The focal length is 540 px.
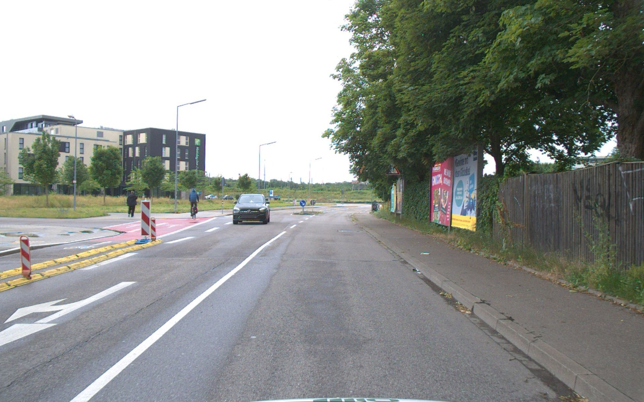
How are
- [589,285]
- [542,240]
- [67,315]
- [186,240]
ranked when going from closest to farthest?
1. [67,315]
2. [589,285]
3. [542,240]
4. [186,240]

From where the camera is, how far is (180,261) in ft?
40.2

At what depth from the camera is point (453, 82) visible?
12.6m

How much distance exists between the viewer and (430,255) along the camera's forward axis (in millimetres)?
13694

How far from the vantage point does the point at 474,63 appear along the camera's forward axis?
12.1 m

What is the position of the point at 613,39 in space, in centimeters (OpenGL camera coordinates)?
(373, 197, -706)

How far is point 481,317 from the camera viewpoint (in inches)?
276

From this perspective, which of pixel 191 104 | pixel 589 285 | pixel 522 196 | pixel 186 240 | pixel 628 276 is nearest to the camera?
pixel 628 276

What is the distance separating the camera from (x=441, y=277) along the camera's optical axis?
9849mm

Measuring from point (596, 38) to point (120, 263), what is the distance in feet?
32.9

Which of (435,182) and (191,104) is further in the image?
(191,104)

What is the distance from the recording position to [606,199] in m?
9.44

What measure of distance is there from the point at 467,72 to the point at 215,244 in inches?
341

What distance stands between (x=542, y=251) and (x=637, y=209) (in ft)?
12.4

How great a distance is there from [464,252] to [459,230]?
416 cm

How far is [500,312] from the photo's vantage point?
6.71 meters

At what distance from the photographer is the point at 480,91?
11434 mm

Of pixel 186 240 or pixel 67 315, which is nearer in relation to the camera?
pixel 67 315

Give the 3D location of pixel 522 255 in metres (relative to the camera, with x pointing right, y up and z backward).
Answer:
(3.99, -1.13, -11.08)

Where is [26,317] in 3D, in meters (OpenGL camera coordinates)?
(-3.73, -1.42, -6.71)

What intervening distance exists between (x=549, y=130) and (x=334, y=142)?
1391 centimetres

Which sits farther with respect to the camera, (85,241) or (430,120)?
(85,241)

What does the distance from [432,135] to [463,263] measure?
637 centimetres
